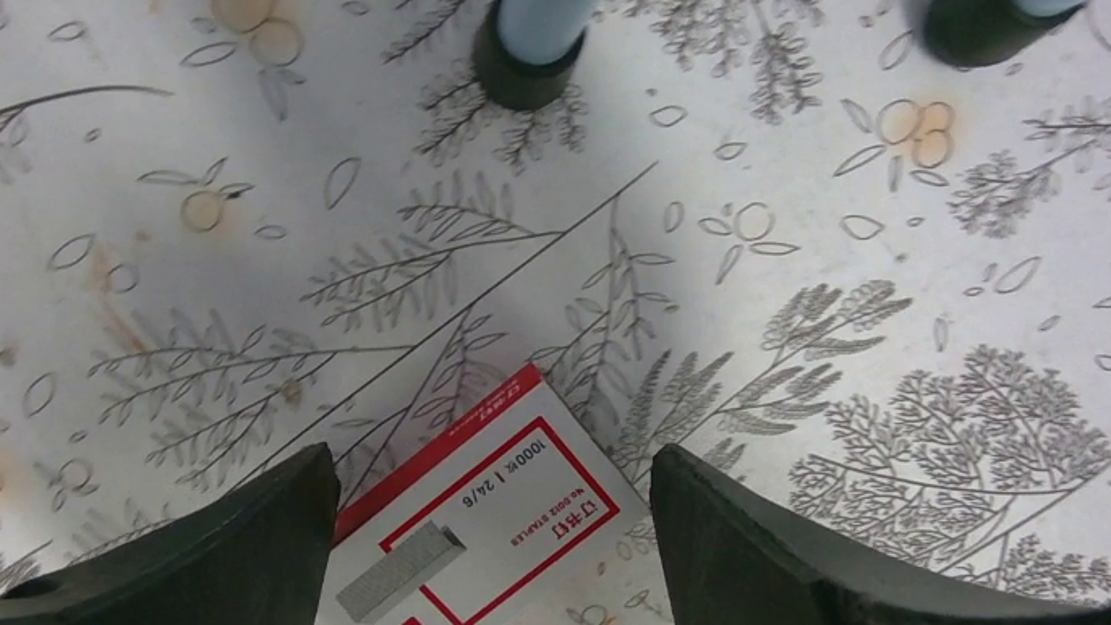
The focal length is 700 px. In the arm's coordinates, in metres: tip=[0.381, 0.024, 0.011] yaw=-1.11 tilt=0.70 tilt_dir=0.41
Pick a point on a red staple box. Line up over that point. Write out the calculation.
Red staple box: pixel (504, 544)
Where the gripper would land: (493, 455)
Offset right in the image ~ 0.002 m
Offset up in the image ~ -0.021 m
Image right, in the arm's axes = (cos(yaw), sin(yaw)) = (cos(-1.11), sin(-1.11)) = (0.445, -0.896)
Image up, in the arm's axes = (-sin(yaw), cos(yaw)) = (0.896, 0.445)
Move = offset right * image right + offset up * image up = 0.002 * (0.445, -0.896) + (-0.021) * (0.896, 0.445) = (-0.018, -0.011) m
New position = tip + move = (0.381, 0.024) + (-0.018, -0.011) = (0.363, 0.013) m
Distance to move = sqrt((-0.018)**2 + (-0.011)**2) = 0.021 m
Lined up to begin with (within 0.02 m)? 0.021 >= 0.02, so no
